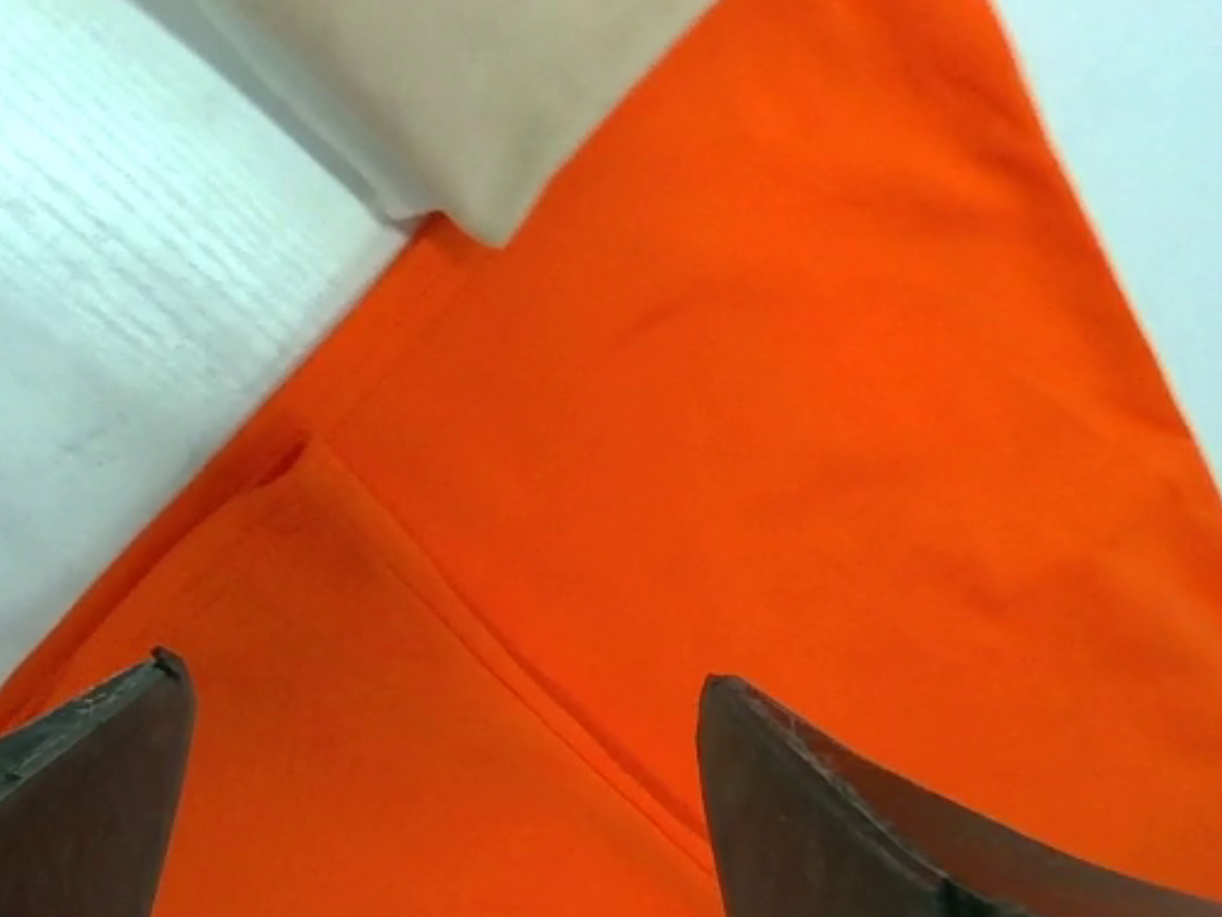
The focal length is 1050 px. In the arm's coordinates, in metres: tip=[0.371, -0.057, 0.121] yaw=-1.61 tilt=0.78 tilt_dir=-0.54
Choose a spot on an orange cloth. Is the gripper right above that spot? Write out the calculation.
Orange cloth: pixel (761, 434)
Where the gripper would land: (255, 554)
Gap right in the picture ~ 0.145 m
Gap up in the picture ~ 0.024 m
Picture right, in the arm's axes = (cos(yaw), sin(yaw)) = (cos(-1.61), sin(-1.61)) = (-0.039, -0.999)
Picture up, in the arm's axes = (-sin(yaw), cos(yaw)) = (0.999, -0.039)
Move = gap right * picture right + gap up * picture up = 0.145 * (-0.039, -0.999) + 0.024 * (0.999, -0.039) = (0.018, -0.146) m
Goal = tip + move = (0.371, -0.057) + (0.018, -0.146) = (0.389, -0.203) m
Distance to move = sqrt(0.018**2 + (-0.146)**2) = 0.147 m
Lined up (within 0.02 m)? 0.147 >= 0.02, so no
